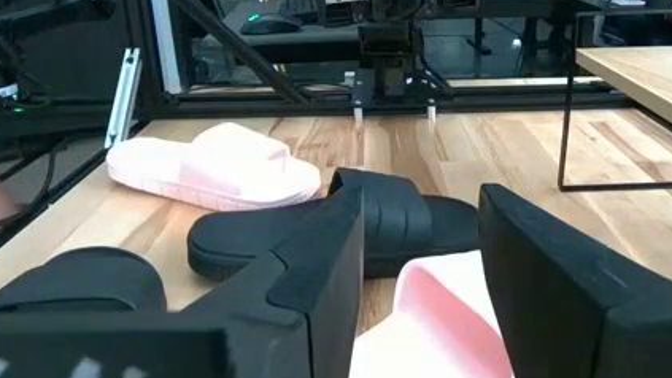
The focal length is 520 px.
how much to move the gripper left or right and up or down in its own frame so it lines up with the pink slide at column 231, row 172 left: 154 millimetres; down: 163 millimetres
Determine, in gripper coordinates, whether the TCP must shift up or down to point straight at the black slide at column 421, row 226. down
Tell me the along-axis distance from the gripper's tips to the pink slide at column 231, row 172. approx. 341 millimetres
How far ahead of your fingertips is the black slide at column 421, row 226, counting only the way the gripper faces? approx. 243 millimetres
